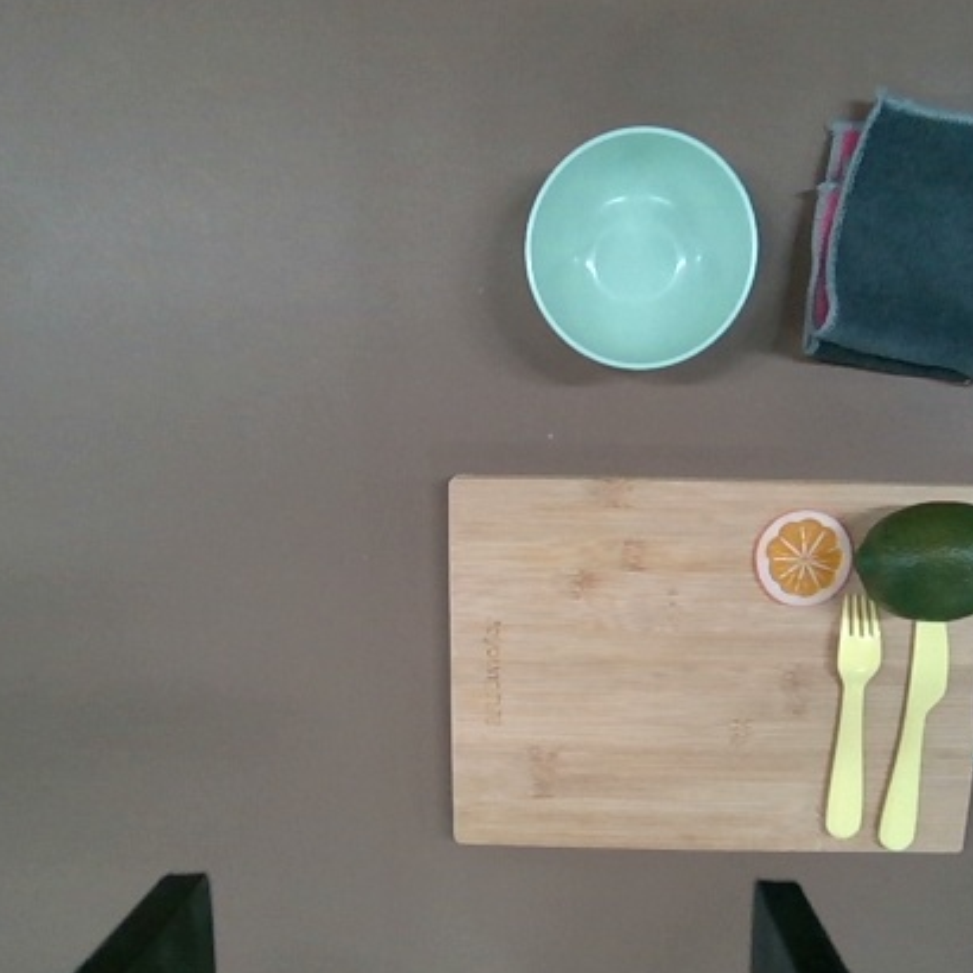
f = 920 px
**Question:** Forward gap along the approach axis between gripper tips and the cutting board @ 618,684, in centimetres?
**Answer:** approx. 40 cm

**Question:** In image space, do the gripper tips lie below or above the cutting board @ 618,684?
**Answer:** below

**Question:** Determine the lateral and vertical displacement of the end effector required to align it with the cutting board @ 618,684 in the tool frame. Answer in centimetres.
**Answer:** right by 6 cm; down by 6 cm

